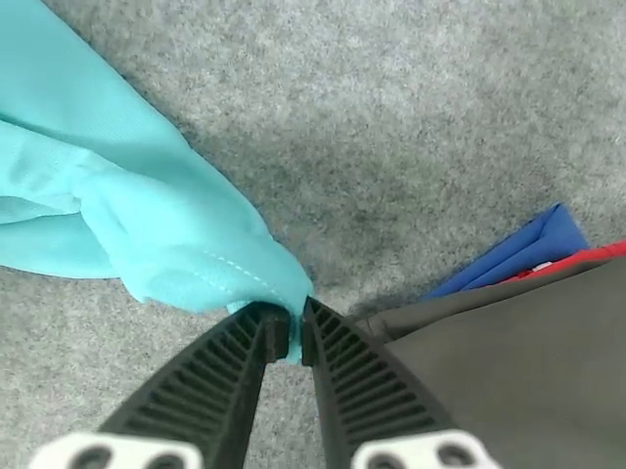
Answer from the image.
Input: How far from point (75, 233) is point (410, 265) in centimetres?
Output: 17.3 centimeters
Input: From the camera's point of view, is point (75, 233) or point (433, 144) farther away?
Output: Point (433, 144)
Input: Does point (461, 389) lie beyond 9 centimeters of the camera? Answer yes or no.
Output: Yes
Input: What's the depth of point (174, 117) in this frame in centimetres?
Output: 23.1 centimeters
